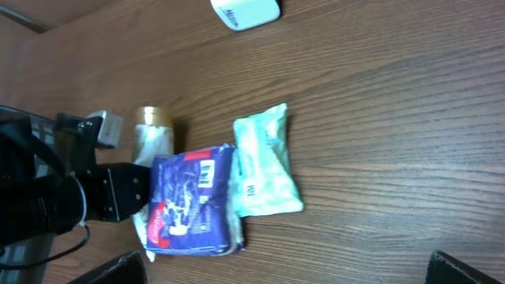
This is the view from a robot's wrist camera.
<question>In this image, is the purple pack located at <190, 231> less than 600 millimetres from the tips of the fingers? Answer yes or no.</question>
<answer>Yes.</answer>
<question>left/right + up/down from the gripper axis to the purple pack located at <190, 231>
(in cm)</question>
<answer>To center the purple pack located at <190, 231> on the tool axis, the gripper moves 11.0 centimetres left and 14.4 centimetres down.</answer>
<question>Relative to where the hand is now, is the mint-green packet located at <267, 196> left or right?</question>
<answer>Looks like left.</answer>
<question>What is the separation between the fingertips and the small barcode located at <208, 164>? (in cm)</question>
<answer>Around 26.4 centimetres, I'd say.</answer>
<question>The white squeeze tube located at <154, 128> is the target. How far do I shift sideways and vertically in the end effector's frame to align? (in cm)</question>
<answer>You'd move 17.8 centimetres left and 5.4 centimetres down.</answer>
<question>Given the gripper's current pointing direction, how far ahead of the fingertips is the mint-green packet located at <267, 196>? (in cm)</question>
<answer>Estimated 21.7 centimetres.</answer>
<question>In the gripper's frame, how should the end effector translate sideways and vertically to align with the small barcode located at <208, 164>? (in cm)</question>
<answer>The gripper should go 9.0 centimetres left and 7.6 centimetres down.</answer>
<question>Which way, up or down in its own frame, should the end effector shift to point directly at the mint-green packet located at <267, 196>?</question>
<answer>Go down.</answer>
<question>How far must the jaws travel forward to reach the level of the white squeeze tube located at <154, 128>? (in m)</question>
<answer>About 0.303 metres, forward only.</answer>
